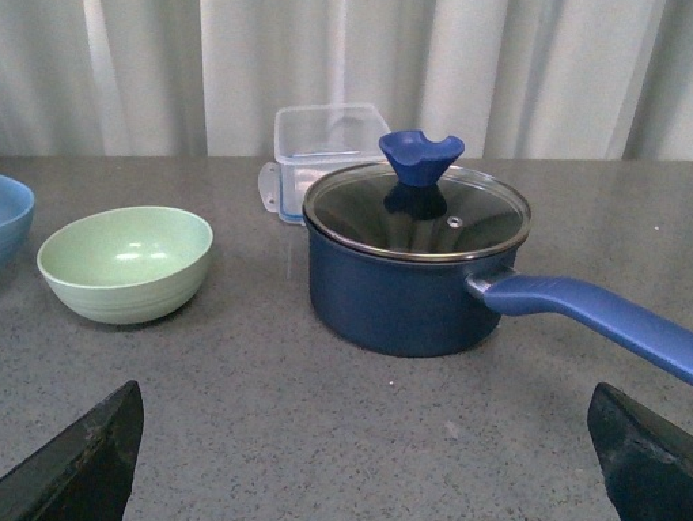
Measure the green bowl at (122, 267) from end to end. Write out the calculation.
Real span ≈ 12.7 cm
Edge pixels: (38, 265), (208, 265)
Apparent span = 208 − 38 = 170 px
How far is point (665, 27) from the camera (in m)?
0.701
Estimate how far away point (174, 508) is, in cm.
29.1
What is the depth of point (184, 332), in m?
0.423
